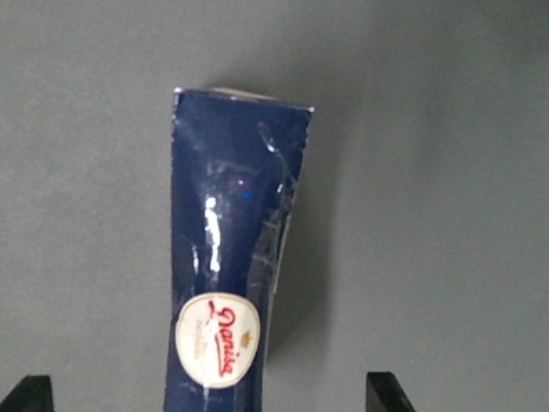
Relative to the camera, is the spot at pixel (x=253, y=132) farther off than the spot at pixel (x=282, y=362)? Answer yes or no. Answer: no
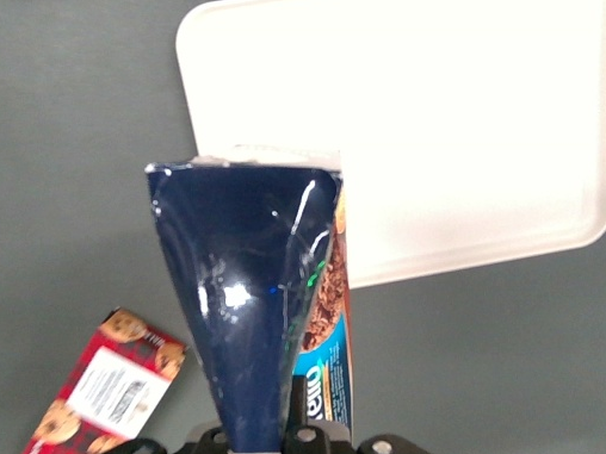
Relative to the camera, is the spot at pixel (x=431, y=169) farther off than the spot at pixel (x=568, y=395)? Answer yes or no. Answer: no
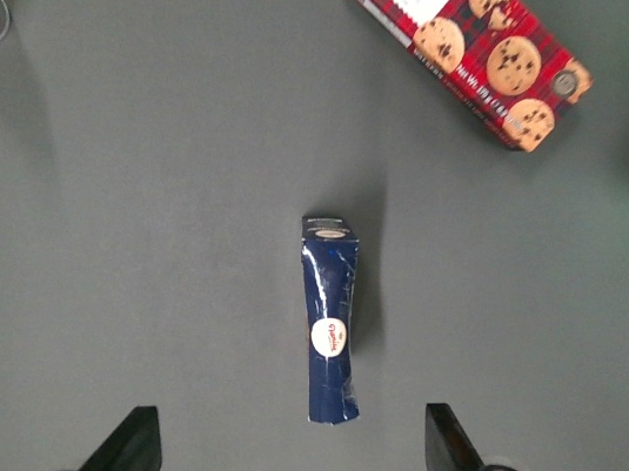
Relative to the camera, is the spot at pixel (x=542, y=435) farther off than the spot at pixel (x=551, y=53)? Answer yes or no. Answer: yes
